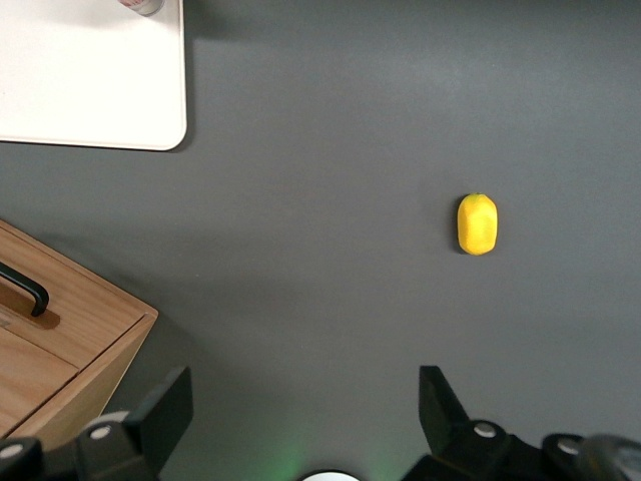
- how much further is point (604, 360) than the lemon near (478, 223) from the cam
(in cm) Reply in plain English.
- From the viewpoint, point (604, 360) is farther than the lemon near (478, 223) by approximately 10.0 cm.
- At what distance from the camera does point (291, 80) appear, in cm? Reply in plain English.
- In this image, the depth of point (291, 80) is roughly 48.9 cm.
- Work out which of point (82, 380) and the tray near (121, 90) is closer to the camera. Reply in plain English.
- Between point (82, 380) and the tray near (121, 90), the lens is nearest to point (82, 380).
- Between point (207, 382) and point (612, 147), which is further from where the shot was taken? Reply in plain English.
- Of the two, point (612, 147) and point (207, 382), the farther is point (207, 382).
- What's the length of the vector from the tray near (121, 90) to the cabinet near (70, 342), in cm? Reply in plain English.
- The straight-line distance between the tray near (121, 90) and the cabinet near (70, 342) is 31.6 cm.
